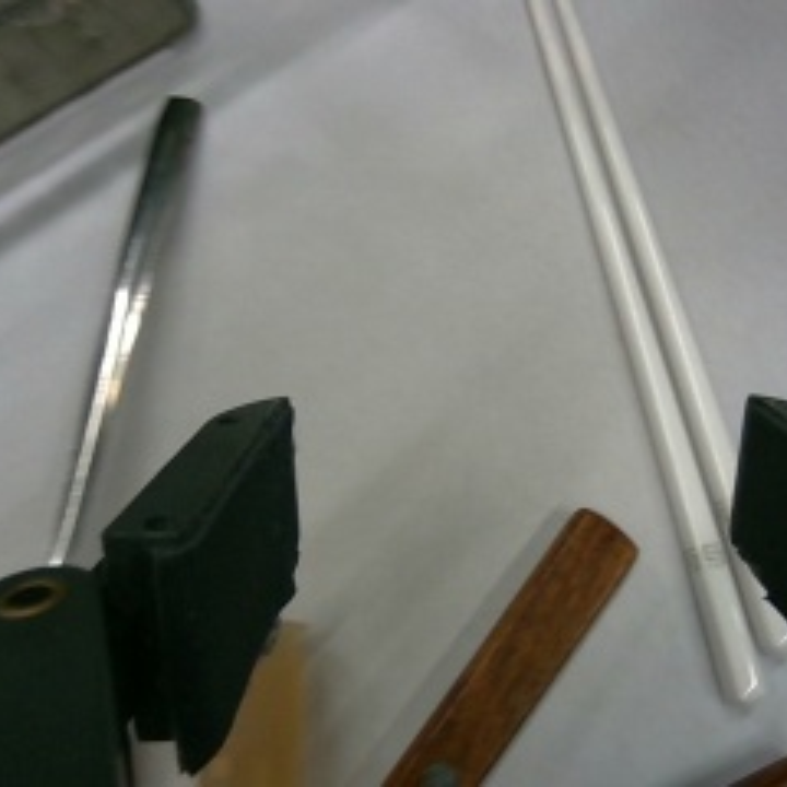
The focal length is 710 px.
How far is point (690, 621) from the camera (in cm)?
15.8
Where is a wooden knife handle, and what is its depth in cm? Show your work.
Position in the image: (470, 729)
Edges: (485, 644), (547, 687)
Span in the image = sqrt((547 - 485)**2 + (687 - 644)**2) = 75 px
True span ~ 1.5 cm
Distance = focal length * true span / span in the image = 710 * 1.5 / 75 = 14.2 cm
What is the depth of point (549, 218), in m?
0.190
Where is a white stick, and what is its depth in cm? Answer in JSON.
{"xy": [706, 555], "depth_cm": 16.3}
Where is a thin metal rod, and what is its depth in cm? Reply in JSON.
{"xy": [165, 165], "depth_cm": 17.8}
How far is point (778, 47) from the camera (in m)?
0.224
